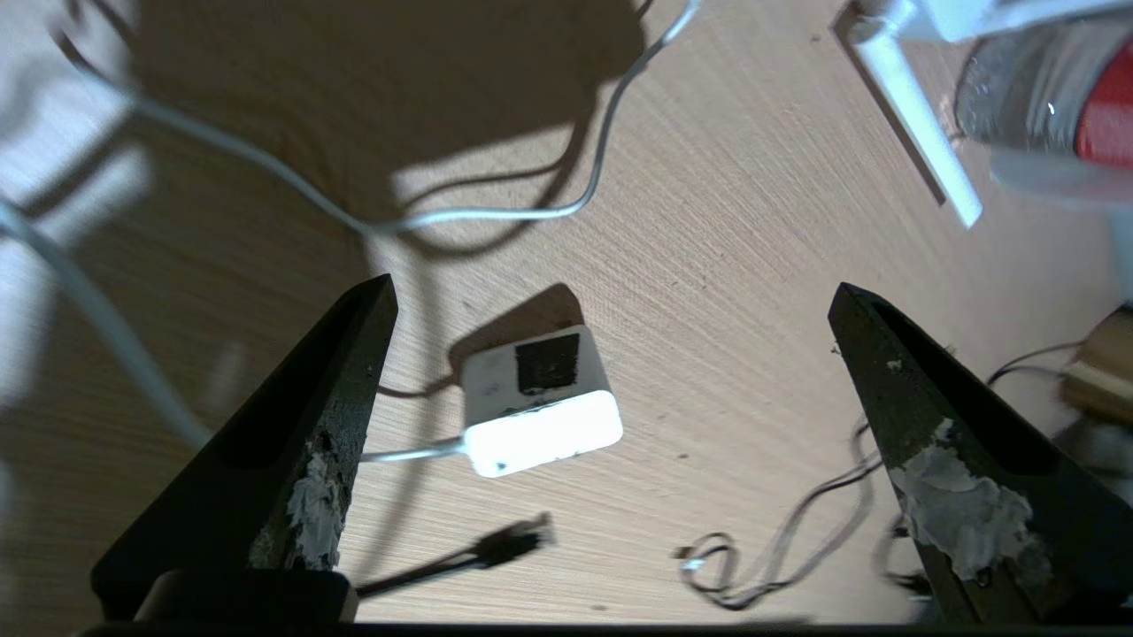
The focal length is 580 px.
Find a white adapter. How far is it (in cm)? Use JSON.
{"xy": [541, 405], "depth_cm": 20.8}
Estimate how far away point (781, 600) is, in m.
0.505
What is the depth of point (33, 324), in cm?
16.1
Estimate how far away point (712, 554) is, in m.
0.411
